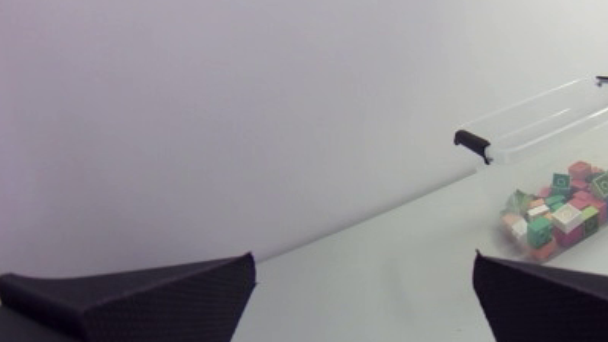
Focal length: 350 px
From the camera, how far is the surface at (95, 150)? About 0.766m.
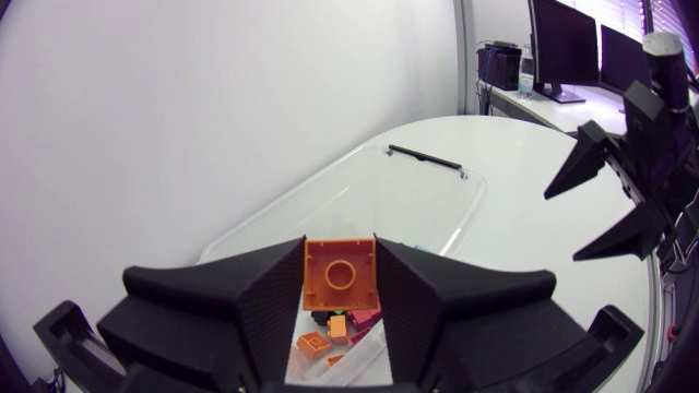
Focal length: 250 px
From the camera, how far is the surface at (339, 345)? About 0.274m.
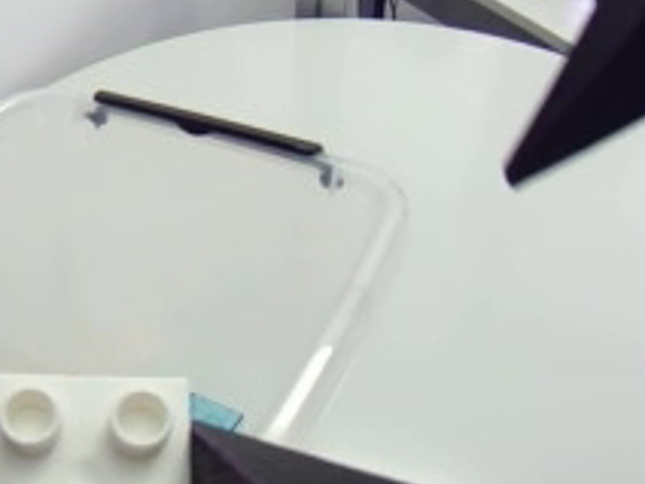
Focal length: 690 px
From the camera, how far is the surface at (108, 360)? About 0.371m.
